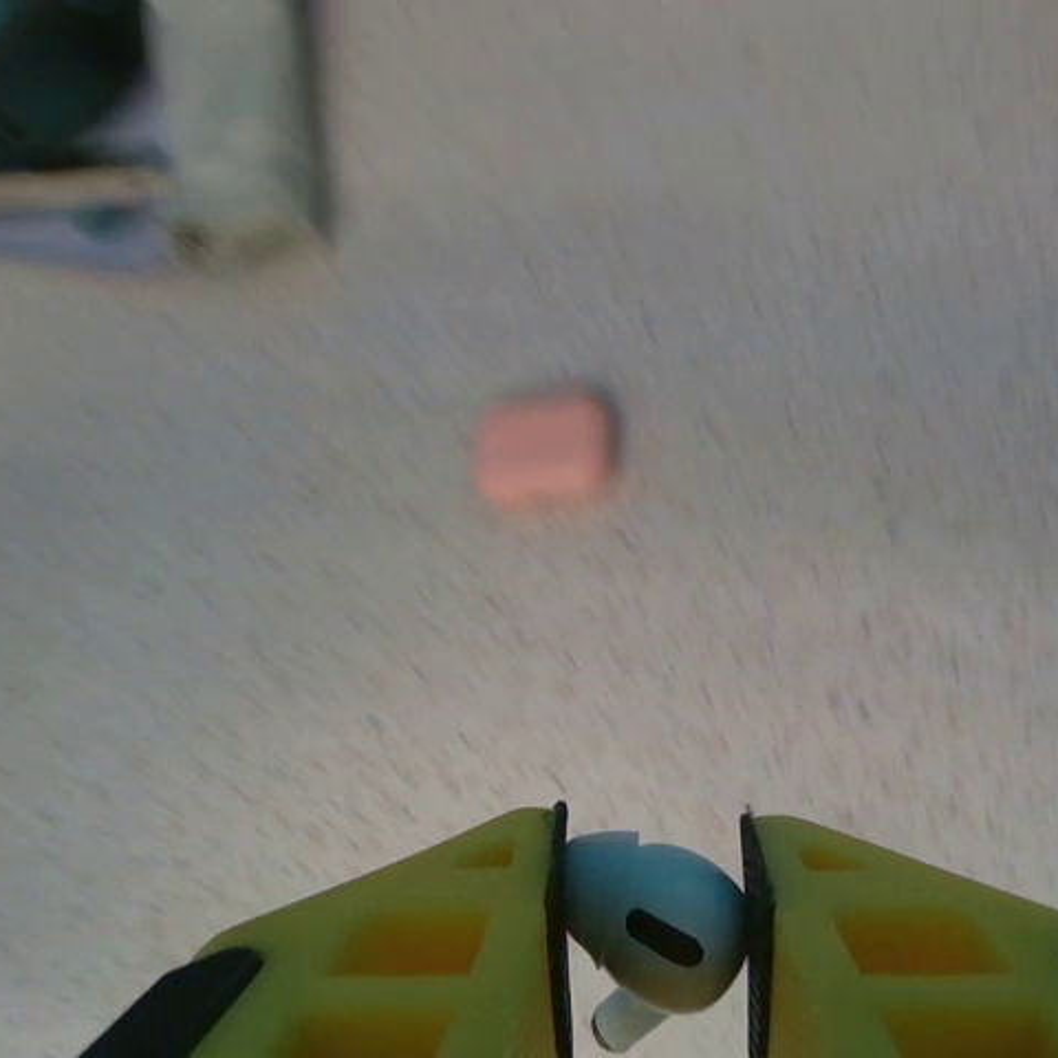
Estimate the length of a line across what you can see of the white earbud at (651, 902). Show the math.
Actual span ~ 1.7 cm
Endpoints: (635, 834), (679, 1012)
Span in pixels = sqrt((679 - 635)**2 + (1012 - 834)**2) = 183 px
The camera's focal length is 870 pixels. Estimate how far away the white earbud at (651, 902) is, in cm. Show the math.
Distance from the camera = focal length * actual span / span in pixels = 870 * 1.7 / 183 = 8.1 cm
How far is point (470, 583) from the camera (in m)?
0.355
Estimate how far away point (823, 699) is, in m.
0.307
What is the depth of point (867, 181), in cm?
37.6
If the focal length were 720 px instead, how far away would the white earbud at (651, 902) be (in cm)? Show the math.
Distance from the camera = focal length * actual span / span in pixels = 720 * 1.7 / 183 = 6.7 cm
